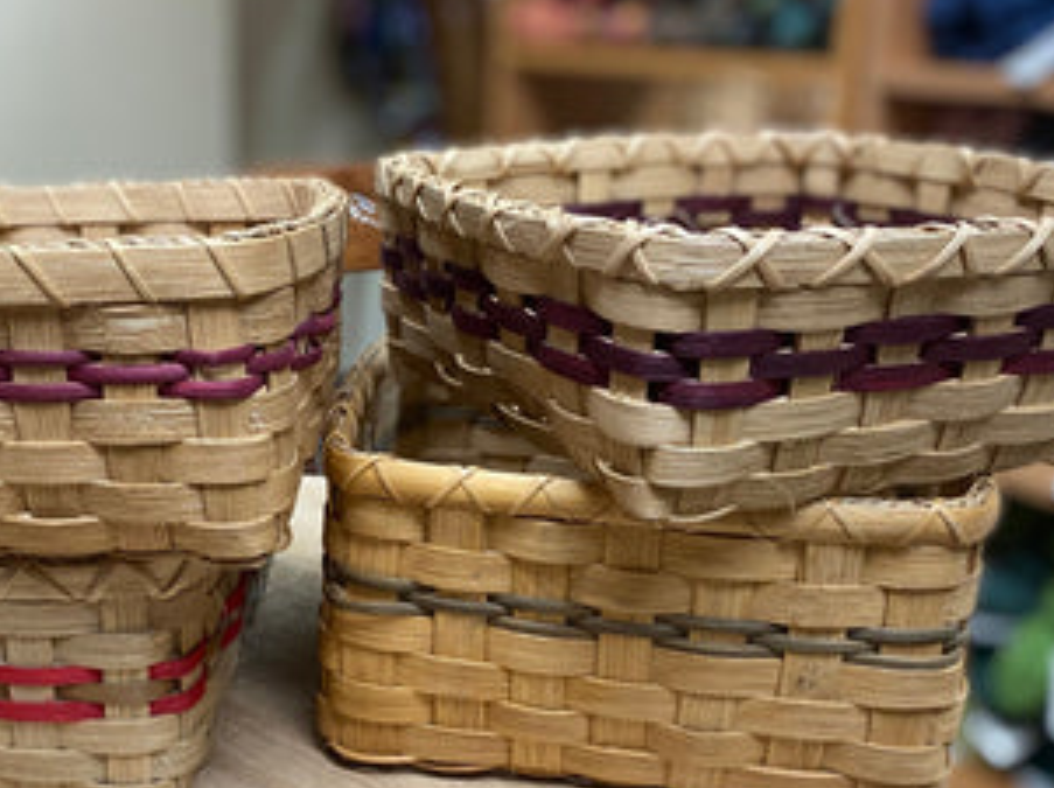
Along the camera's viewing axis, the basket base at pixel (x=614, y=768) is seventy-nine centimetres out.
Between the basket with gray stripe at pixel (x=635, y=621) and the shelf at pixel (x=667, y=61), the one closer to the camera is the basket with gray stripe.
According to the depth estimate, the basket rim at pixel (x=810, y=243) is seventy centimetres from the camera.
